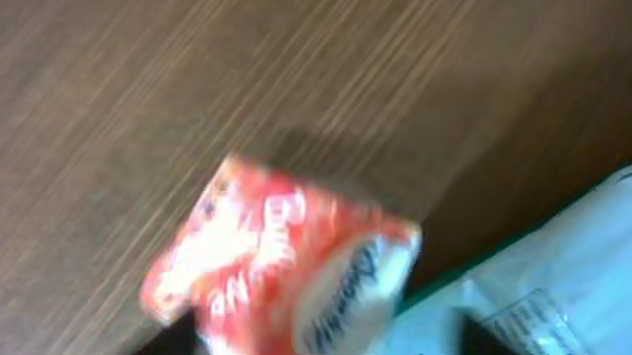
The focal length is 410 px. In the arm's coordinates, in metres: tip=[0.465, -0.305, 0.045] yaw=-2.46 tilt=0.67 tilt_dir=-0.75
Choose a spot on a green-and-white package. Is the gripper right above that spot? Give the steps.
Green-and-white package: pixel (598, 252)
Going straight down, the gripper lands at: (344, 308)
Gap right in the image ~ 0.074 m
Gap up in the image ~ 0.018 m
Image right, in the arm's axes = (cos(yaw), sin(yaw)) = (cos(-2.46), sin(-2.46)) = (-0.777, -0.630)
Image up, in the arm's axes = (-sin(yaw), cos(yaw)) = (0.630, -0.777)
Move = gap right * image right + gap up * image up = 0.074 * (-0.777, -0.630) + 0.018 * (0.630, -0.777) = (-0.046, -0.061) m
Target = tip + move = (0.465, -0.305) + (-0.046, -0.061) = (0.419, -0.366) m
Length of the move = sqrt((-0.046)**2 + (-0.061)**2) = 0.076 m
Lined up (within 0.02 m)? 0.076 >= 0.02, so no
